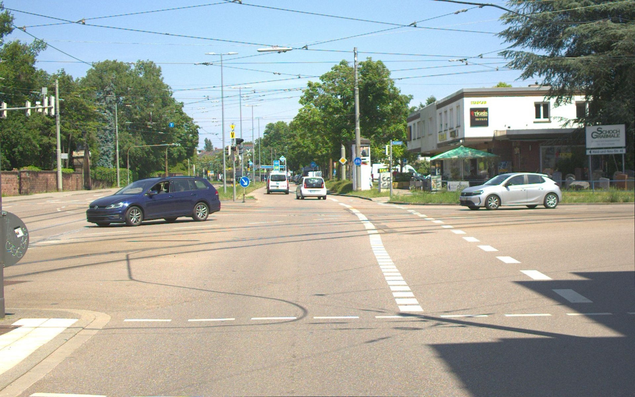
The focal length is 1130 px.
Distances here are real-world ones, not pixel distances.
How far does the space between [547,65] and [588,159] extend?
8.75m

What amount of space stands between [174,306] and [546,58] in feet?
169

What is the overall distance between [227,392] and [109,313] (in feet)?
15.3

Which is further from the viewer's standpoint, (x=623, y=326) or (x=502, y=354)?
(x=623, y=326)

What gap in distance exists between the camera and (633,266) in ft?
58.6

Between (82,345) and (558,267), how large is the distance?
9535 millimetres

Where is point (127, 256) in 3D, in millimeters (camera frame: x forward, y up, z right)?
(20951, -1141, -3474)

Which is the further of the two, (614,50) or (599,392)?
(614,50)

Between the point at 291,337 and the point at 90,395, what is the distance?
2976mm

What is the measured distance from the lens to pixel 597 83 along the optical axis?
2530 inches

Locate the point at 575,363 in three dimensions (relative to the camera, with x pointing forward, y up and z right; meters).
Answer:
(9.19, -1.36, 2.11)

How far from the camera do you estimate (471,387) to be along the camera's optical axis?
8.20m

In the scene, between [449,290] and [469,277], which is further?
[469,277]

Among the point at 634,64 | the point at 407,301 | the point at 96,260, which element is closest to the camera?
the point at 407,301

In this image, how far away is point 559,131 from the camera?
72.1m

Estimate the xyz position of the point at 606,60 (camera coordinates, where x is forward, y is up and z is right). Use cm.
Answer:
(5897, 691, 1513)

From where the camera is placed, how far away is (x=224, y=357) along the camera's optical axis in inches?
377

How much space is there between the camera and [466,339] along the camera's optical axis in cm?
1050

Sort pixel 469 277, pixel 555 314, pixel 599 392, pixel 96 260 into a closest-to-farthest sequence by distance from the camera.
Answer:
1. pixel 599 392
2. pixel 555 314
3. pixel 469 277
4. pixel 96 260

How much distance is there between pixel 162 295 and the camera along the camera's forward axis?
14.4 meters

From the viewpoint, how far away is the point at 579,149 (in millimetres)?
76710

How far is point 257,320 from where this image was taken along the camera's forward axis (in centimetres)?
1179

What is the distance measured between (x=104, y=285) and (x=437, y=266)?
18.3ft
